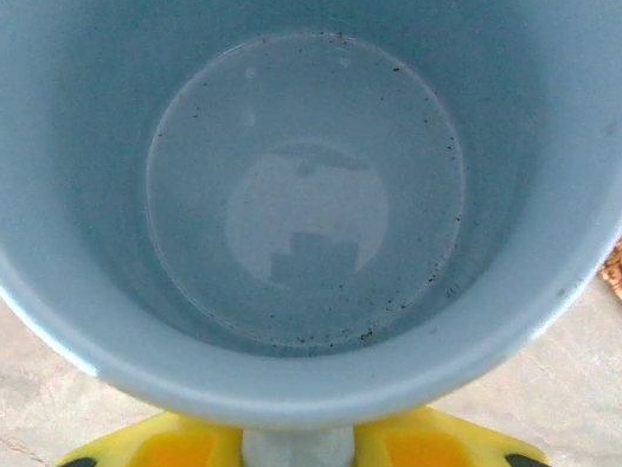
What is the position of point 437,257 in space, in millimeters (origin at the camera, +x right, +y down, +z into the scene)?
(32, 6, 119)

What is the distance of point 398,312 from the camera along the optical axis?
117mm

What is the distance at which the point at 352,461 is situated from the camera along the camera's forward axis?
0.06 meters

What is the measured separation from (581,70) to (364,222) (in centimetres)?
6.8

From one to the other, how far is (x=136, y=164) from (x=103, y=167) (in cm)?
1.7

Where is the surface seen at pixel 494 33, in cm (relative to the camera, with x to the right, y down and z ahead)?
(3.5, -3.8, 8.9)

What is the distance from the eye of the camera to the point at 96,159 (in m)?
0.10

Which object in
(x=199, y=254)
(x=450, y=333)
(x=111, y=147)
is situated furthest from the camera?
(x=199, y=254)

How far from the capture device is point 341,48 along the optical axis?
125mm

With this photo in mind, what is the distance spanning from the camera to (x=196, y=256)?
0.400 feet

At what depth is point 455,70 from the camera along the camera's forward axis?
0.11 meters

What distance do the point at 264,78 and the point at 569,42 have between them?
0.254ft

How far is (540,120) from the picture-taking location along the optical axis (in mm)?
78

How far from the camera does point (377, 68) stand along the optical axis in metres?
0.12

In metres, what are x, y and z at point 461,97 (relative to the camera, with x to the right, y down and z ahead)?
(0.036, -0.032, 0.112)

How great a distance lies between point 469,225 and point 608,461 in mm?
125

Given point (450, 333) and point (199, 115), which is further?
point (199, 115)

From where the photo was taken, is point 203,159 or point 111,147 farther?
point 203,159

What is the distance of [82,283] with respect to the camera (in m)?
0.06

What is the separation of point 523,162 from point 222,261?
7.6 cm

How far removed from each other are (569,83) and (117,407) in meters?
0.17

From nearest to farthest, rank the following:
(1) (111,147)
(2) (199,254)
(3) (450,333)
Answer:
(3) (450,333) < (1) (111,147) < (2) (199,254)

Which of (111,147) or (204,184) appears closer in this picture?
(111,147)
